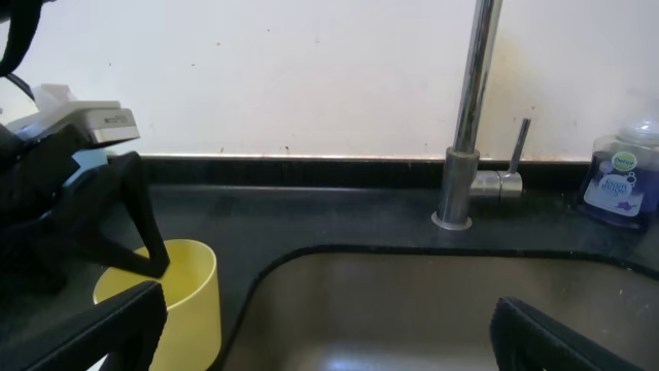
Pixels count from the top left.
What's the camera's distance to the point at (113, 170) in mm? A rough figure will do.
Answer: The point at (113, 170) sits about 193 millimetres away.
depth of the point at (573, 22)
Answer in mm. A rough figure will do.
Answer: Somewhere near 409 millimetres.
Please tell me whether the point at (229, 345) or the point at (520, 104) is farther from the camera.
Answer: Looks like the point at (520, 104).
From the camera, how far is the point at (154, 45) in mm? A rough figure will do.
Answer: Estimated at 459 millimetres.
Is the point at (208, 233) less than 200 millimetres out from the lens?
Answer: no
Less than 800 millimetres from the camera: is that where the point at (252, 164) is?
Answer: yes
